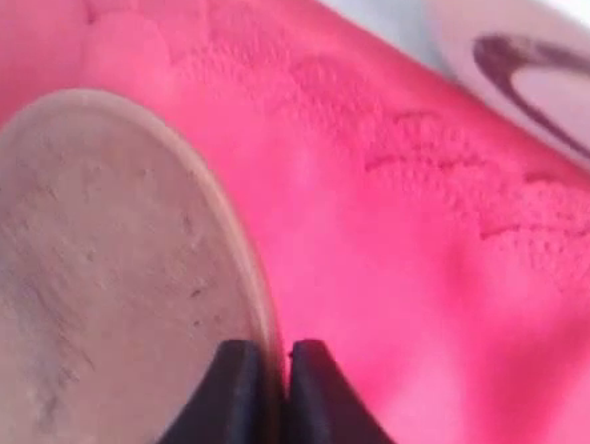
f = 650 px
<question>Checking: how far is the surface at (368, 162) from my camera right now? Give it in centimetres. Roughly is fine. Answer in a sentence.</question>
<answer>The surface at (368, 162) sits 18 centimetres from the camera.</answer>
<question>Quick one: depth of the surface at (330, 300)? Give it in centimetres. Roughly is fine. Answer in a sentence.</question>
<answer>The distance from the camera to the surface at (330, 300) is 18 centimetres.</answer>
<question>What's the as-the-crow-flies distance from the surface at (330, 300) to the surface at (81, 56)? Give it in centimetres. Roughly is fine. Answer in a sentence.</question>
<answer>Measured in 3D, the distance from the surface at (330, 300) to the surface at (81, 56) is 12 centimetres.</answer>
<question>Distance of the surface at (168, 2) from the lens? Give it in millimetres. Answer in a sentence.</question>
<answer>The surface at (168, 2) lies at roughly 212 millimetres from the camera.</answer>
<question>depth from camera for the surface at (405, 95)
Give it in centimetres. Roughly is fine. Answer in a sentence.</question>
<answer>The camera is separated from the surface at (405, 95) by 18 centimetres.</answer>
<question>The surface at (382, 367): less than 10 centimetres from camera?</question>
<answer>no</answer>
